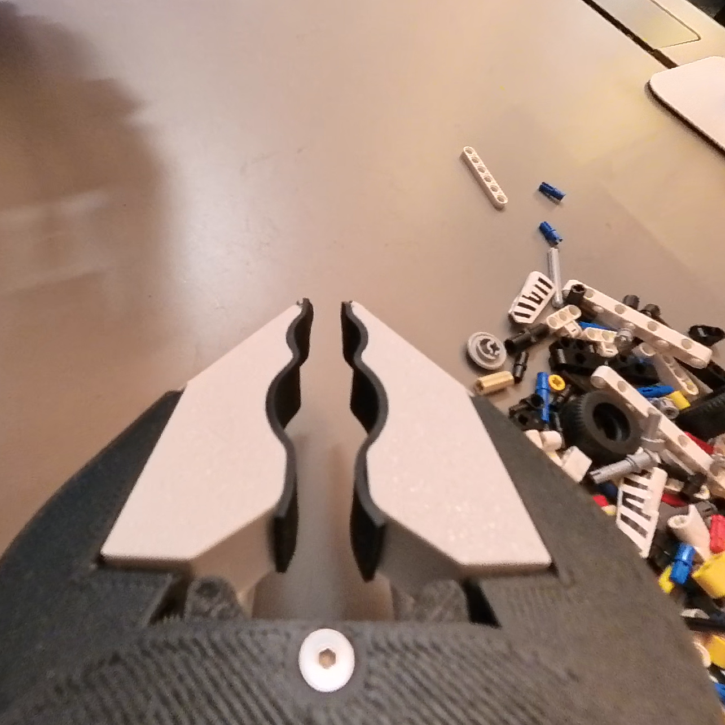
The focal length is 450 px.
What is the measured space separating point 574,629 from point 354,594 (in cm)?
10.7

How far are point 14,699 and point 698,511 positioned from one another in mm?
228

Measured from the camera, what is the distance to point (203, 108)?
0.237 m

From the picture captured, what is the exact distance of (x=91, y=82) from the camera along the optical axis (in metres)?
0.222

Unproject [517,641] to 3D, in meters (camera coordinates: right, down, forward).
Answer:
(0.017, 0.031, 0.054)

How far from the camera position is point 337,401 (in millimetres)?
183

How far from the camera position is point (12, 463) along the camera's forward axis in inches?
5.47

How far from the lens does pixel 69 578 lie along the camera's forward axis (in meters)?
0.059

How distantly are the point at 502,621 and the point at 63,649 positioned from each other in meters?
0.054

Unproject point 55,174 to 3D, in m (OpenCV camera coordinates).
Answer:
(-0.140, -0.086, 0.191)

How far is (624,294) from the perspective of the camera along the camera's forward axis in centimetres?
26.2

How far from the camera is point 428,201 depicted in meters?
0.253

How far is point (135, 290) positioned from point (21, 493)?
8.3cm

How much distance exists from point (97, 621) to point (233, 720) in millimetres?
23

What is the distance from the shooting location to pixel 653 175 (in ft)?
1.083

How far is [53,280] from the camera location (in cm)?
16.9

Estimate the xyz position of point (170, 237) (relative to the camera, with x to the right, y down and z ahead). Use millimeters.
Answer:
(-87, -57, 194)
